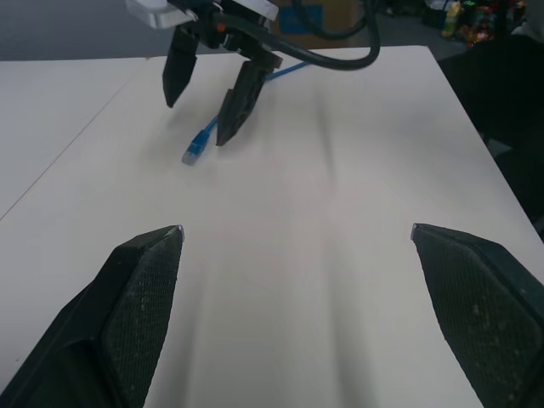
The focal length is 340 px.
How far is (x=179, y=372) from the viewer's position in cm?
17.8

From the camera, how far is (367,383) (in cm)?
16.6

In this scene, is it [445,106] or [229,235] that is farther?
[445,106]

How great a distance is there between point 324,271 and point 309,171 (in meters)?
0.106

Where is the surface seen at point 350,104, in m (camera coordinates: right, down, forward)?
(0.088, -0.113, 0.374)

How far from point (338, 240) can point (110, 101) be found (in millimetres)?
376

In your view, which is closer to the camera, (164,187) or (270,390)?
(270,390)

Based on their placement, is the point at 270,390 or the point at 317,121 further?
the point at 317,121

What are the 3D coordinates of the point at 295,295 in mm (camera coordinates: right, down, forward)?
(14, 56, 207)

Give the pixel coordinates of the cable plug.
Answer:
[193, 155]

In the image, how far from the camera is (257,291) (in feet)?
0.694

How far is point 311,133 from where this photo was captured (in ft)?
1.105

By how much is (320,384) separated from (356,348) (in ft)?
0.090

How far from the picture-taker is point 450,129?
325 millimetres

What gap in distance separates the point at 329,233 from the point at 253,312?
7.9 centimetres

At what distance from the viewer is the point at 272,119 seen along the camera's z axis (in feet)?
1.196

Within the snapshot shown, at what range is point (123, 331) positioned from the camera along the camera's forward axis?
6.3 cm

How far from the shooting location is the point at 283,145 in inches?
12.85
